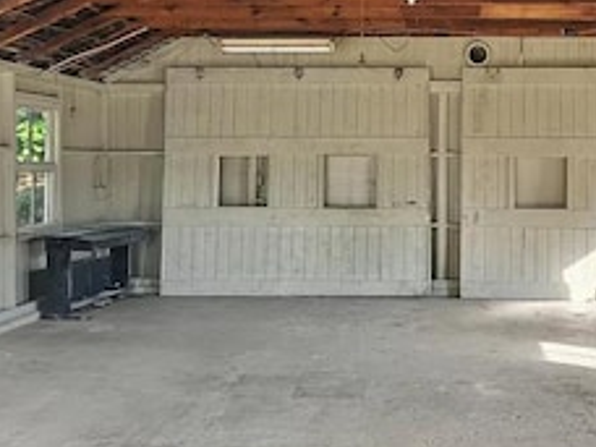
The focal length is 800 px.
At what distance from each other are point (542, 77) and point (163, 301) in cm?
553

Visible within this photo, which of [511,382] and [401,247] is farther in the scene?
[401,247]

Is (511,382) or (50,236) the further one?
(50,236)

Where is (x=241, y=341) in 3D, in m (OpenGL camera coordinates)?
(-0.48, -1.11, -8.06)

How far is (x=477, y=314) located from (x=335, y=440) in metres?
4.51

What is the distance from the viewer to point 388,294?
10.5 metres

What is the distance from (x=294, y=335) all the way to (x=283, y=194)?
286cm

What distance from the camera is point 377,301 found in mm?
10134

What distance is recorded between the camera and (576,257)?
387 inches

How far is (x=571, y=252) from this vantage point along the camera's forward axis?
32.3ft

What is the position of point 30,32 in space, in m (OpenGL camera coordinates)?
(-2.60, 1.93, -8.45)

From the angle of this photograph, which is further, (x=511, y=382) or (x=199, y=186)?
(x=199, y=186)

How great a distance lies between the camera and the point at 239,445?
4990mm

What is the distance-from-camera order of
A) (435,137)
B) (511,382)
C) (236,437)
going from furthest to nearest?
1. (435,137)
2. (511,382)
3. (236,437)

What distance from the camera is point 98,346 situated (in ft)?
26.1

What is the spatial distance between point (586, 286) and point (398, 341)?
331 cm

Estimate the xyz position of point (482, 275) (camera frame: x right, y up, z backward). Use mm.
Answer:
(2387, -664, -10145)

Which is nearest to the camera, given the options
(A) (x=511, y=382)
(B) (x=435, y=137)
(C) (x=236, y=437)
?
(C) (x=236, y=437)

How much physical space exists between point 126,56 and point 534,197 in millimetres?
5628

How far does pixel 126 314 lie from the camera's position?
9.60 metres

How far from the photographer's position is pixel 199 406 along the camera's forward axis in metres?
5.85

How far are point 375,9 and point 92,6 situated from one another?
2936 mm

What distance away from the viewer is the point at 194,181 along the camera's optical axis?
10.9 m
